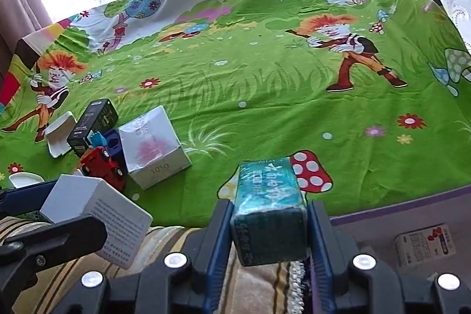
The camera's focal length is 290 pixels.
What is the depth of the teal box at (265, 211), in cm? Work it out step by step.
Physical size: about 3.0 cm
Opposite edges: (232, 215), (306, 207)
Size in pixels = sqrt((306 - 232)^2 + (215 - 207)^2) = 74 px
Distance = focal length * physical size / size in pixels = 290 * 3.0 / 74 = 11.8 cm
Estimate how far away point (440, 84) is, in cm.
34.3
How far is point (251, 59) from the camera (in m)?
0.463
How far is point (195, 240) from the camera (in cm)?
9.2
